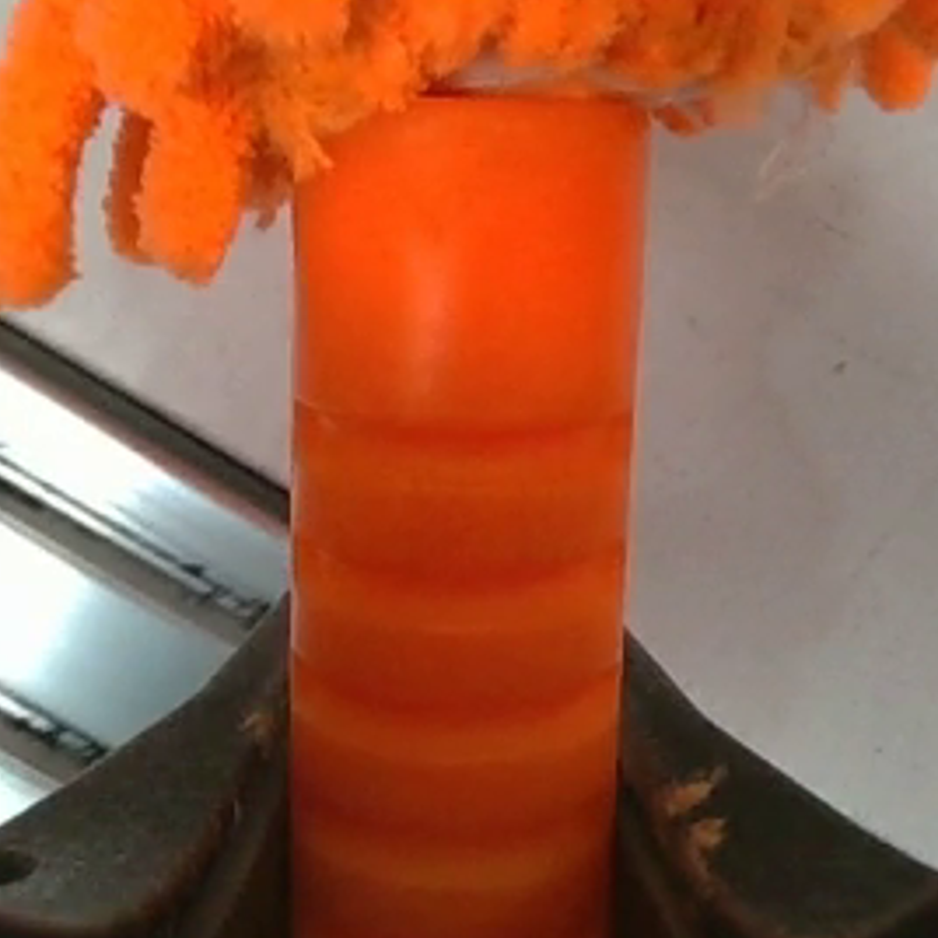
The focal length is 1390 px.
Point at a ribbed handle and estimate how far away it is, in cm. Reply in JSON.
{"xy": [470, 232], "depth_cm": 8.8}
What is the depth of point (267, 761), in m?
0.10
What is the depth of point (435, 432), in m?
0.09
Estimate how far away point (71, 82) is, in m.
0.09
